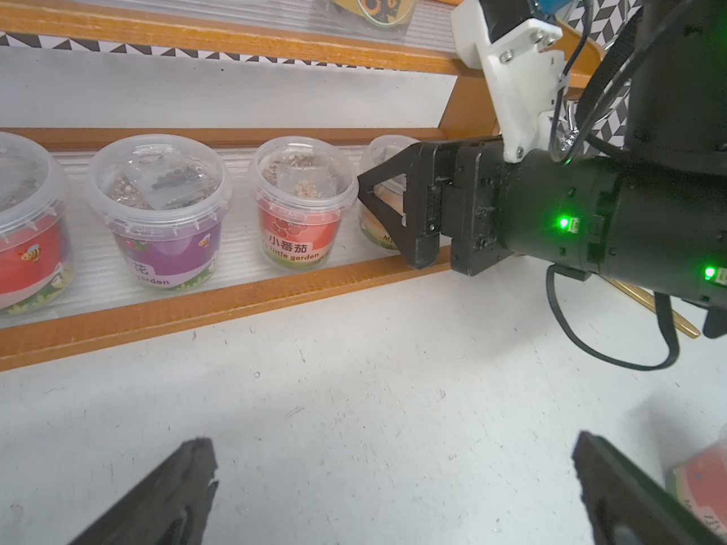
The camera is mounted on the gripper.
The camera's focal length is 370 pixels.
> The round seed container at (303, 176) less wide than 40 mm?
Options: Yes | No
No
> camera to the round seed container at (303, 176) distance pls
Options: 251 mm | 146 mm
251 mm
